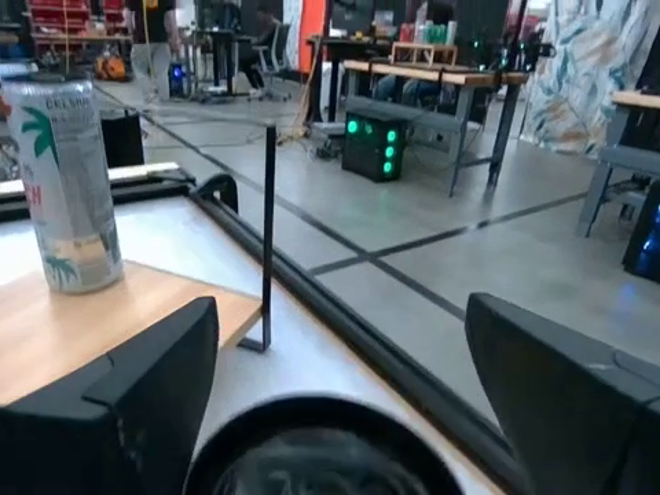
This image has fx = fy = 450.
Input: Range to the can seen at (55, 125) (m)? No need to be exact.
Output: 0.29 meters
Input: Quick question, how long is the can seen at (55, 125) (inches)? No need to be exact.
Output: 6 inches
